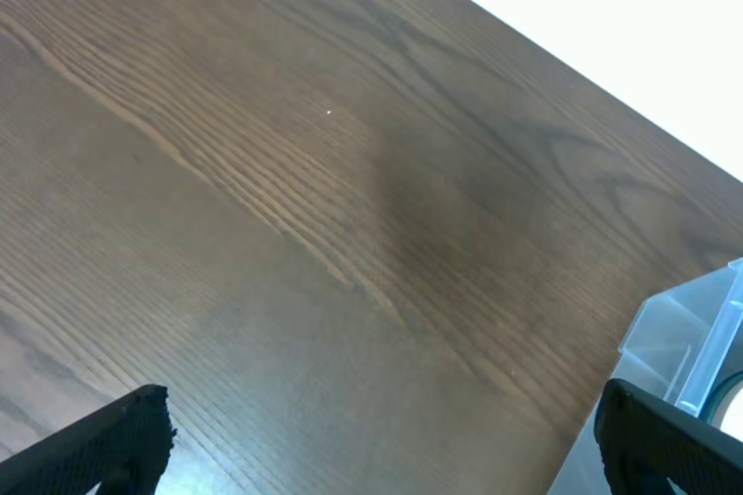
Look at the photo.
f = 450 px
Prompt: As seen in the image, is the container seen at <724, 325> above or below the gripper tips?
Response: In the image, the container seen at <724, 325> is above the gripper tips.

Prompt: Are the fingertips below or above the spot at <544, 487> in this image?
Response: The fingertips appear above the spot at <544, 487> in the image.

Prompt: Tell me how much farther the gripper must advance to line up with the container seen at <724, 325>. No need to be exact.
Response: The remaining forward travel before the fingers are even with the container seen at <724, 325> is 17 centimetres.

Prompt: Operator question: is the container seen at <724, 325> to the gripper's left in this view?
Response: no

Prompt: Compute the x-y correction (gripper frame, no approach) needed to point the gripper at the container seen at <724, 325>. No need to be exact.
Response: The in-plane displacement from the gripper axis to the container seen at <724, 325> amounts to 23 centimetres to the right and 10 centimetres down.

